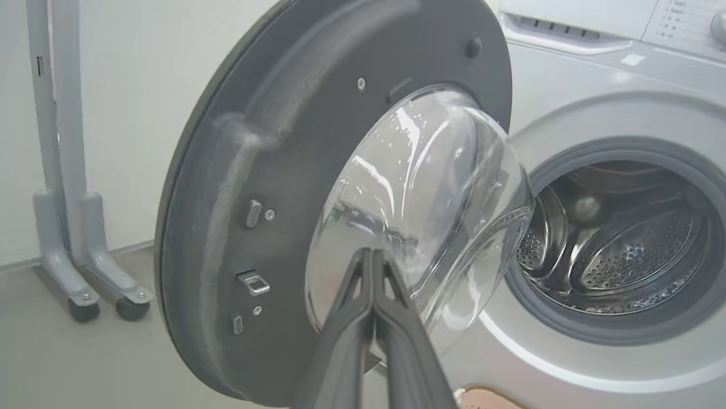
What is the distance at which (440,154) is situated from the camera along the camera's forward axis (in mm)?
228

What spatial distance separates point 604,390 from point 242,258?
0.567 metres

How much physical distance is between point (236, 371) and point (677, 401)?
22.97 inches

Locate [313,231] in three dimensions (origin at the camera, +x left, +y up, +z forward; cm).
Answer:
(3.2, -1.8, 21.2)

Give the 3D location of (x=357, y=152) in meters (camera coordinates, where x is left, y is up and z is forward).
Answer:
(0.003, 0.033, 0.207)

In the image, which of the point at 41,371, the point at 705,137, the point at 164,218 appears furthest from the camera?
the point at 41,371

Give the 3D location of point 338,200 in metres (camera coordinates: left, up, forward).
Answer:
(0.015, 0.002, 0.209)

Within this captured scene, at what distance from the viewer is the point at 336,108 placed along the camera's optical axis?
7.49 inches

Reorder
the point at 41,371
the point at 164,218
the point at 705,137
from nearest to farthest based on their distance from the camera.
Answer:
the point at 164,218
the point at 705,137
the point at 41,371

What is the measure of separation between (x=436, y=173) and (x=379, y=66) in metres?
0.083

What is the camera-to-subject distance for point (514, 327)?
0.533m

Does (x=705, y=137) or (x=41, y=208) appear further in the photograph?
(x=41, y=208)

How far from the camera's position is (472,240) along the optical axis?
10.65 inches

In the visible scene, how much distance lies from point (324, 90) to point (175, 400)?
0.590 metres

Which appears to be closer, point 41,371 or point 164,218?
point 164,218

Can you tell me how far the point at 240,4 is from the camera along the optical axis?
63.3 cm

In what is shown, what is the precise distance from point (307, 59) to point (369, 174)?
0.254 feet

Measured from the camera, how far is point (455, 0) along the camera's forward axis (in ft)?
0.723

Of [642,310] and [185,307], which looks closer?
[185,307]

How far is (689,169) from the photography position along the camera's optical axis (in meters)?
0.379

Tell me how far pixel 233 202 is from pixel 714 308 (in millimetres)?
586

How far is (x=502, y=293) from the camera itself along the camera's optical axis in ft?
1.743

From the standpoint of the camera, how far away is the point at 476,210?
264 mm
